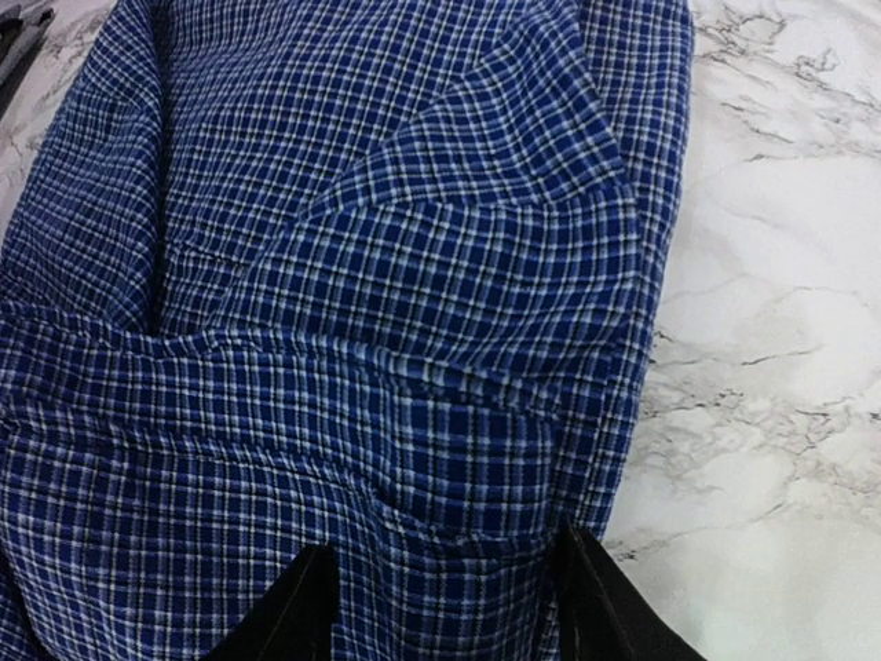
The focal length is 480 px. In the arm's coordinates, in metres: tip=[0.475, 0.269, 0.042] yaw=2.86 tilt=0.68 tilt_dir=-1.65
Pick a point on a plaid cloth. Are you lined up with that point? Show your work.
Plaid cloth: at (332, 267)
Going straight down, the gripper lands at: (434, 567)
Gap right in the picture ≈ -0.028 m
Gap up in the picture ≈ 0.072 m
Picture right, in the arm's axes = (cos(yaw), sin(yaw)) = (cos(2.86), sin(2.86)) = (-0.961, 0.278)
Picture up, in the arm's axes = (-sin(yaw), cos(yaw)) = (-0.278, -0.961)
Move = gap right × picture right + gap up × picture up = -0.028 × (-0.961, 0.278) + 0.072 × (-0.278, -0.961) = (0.007, -0.077) m
Goal = tip + move = (0.475, 0.269) + (0.007, -0.077) = (0.482, 0.192) m
Distance to move = √(0.007² + (-0.077)²) = 0.077 m
Lined up (within 0.02 m)? 0.077 ≥ 0.02, so no
